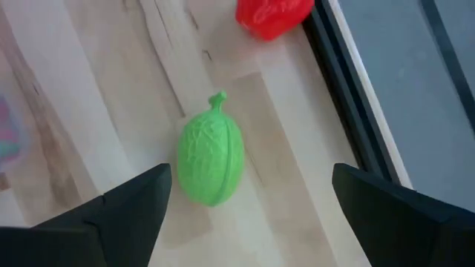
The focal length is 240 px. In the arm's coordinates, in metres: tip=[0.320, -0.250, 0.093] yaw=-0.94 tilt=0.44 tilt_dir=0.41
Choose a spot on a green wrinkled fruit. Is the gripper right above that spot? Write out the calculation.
Green wrinkled fruit: at (210, 165)
Spot straight below the gripper: (243, 165)
Offset right in the image ≈ -0.023 m
Offset up in the image ≈ 0.001 m
Image right, in the arm's axes = (cos(yaw), sin(yaw)) = (cos(-0.94), sin(-0.94)) = (0.590, -0.808)
Image up, in the arm's axes = (-sin(yaw), cos(yaw)) = (0.808, 0.590)
Move = offset right × image right + offset up × image up = -0.023 × (0.590, -0.808) + 0.001 × (0.808, 0.590) = (-0.013, 0.019) m
New position = tip + move = (0.320, -0.250) + (-0.013, 0.019) = (0.307, -0.231) m
Length of the move = √((-0.013)² + 0.019²) = 0.023 m
Lined up (within 0.02 m)? 0.023 ≥ 0.02, so no
